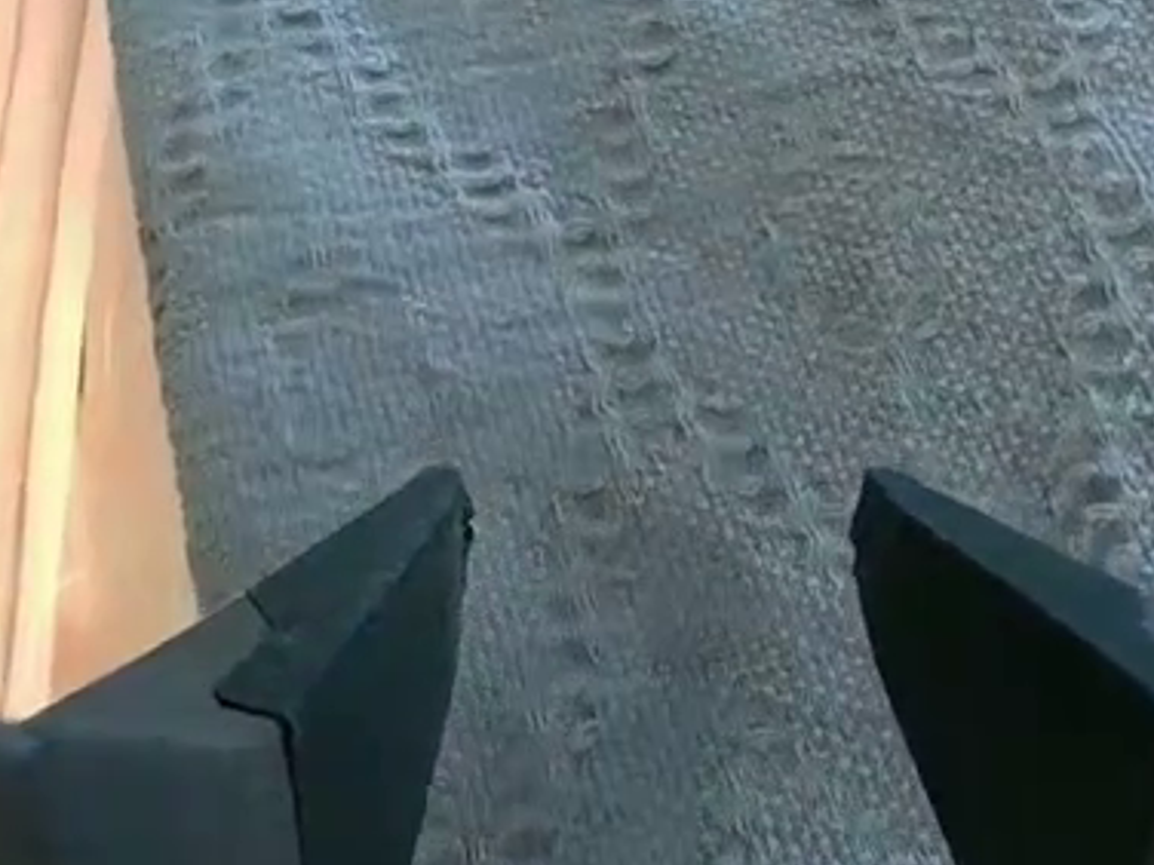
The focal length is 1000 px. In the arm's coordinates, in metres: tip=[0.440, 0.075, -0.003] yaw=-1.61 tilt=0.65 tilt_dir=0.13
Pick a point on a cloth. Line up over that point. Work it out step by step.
Cloth: at (759, 145)
Spot straight below the gripper: (699, 547)
Offset right in the picture ~ 0.011 m
Offset up in the picture ~ 0.059 m
Picture right, in the arm's axes = (cos(yaw), sin(yaw)) = (cos(-1.61), sin(-1.61)) = (-0.039, -0.999)
Picture up, in the arm's axes = (-sin(yaw), cos(yaw)) = (0.999, -0.039)
Move = offset right * picture right + offset up * picture up = 0.011 * (-0.039, -0.999) + 0.059 * (0.999, -0.039) = (0.059, -0.013) m
Target = tip + move = (0.440, 0.075) + (0.059, -0.013) = (0.499, 0.062) m
Length of the move = sqrt(0.059**2 + (-0.013)**2) = 0.060 m
Lined up to begin with (within 0.02 m)? 0.060 >= 0.02, so no
